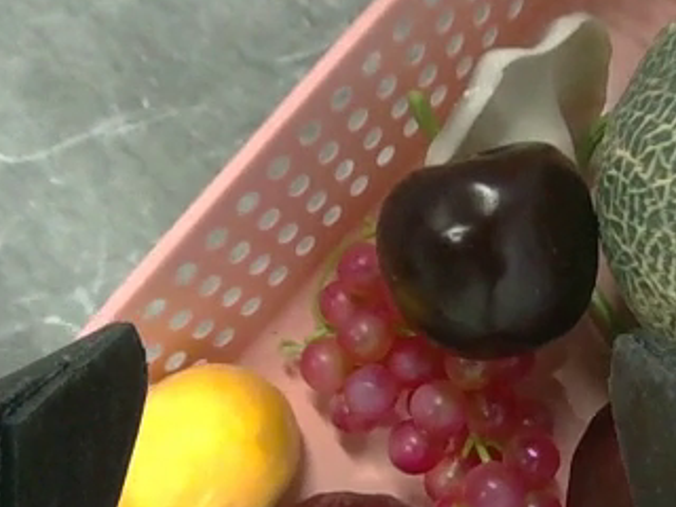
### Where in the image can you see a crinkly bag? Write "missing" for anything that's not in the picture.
missing

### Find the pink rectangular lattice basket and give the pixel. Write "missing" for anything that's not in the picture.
(332,138)

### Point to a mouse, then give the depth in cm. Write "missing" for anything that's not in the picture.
missing

